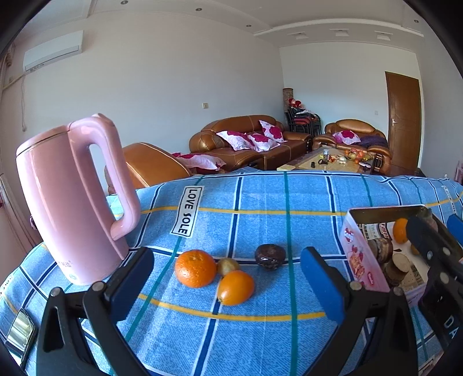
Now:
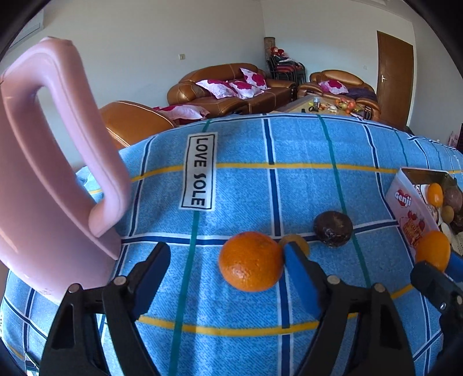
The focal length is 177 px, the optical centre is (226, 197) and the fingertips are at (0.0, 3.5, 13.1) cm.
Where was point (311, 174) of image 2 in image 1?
[265, 218]
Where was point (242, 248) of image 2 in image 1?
[188, 259]
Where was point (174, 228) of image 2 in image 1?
[163, 245]
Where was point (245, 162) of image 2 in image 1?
[218, 208]
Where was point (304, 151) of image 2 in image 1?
[264, 201]
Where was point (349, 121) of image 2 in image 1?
[312, 175]
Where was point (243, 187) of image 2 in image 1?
[212, 224]
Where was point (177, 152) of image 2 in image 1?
[175, 197]
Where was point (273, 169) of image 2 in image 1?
[237, 214]
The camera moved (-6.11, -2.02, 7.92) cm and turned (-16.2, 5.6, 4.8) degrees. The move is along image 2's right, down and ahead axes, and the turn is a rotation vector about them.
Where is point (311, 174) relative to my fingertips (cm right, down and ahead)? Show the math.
Same point in image 1: (265, 218)
Lens distortion: too large to triangulate
Depth by eye ≈ 17.6 cm
Right of the camera ≈ 9.2 cm
Down from the camera ≈ -2.5 cm
Offset = (right, down, depth) - fingertips = (9.2, -2.5, 17.6) - (0.0, 3.5, 13.1) = (9.2, -6.0, 4.5) cm
Between the fingers? no
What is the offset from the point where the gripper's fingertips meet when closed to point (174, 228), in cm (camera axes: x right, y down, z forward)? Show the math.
Same point in image 1: (163, 245)
Lens distortion: too large to triangulate
Depth by eye ≈ 16.3 cm
Right of the camera ≈ -5.0 cm
Down from the camera ≈ 3.0 cm
Offset = (right, down, depth) - fingertips = (-5.0, 3.0, 16.3) - (0.0, 3.5, 13.1) = (-5.0, -0.5, 3.2) cm
Between the fingers? no
